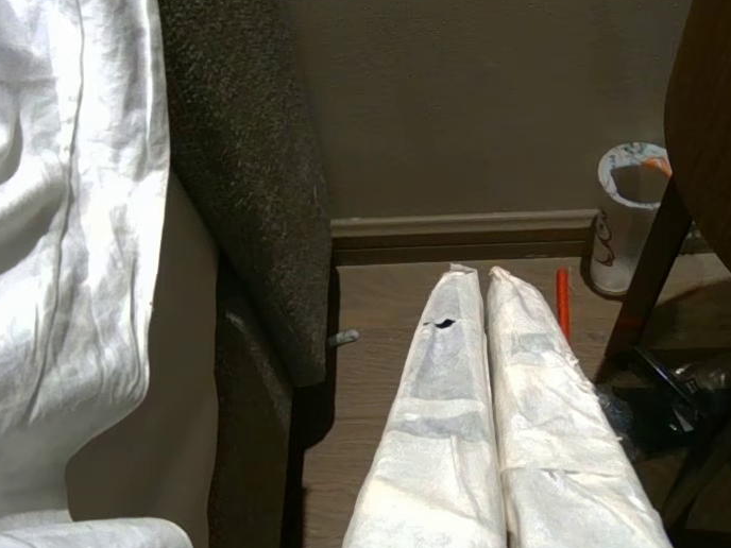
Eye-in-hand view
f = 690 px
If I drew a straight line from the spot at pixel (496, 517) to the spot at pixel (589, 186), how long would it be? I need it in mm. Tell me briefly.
Best guess: 816 millimetres.

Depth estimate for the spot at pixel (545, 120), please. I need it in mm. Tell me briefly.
751 millimetres, roughly.

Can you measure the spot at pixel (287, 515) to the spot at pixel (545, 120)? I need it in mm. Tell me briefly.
Close to 510 millimetres.

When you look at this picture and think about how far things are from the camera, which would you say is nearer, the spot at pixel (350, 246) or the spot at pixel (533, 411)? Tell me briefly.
It's the spot at pixel (533, 411).

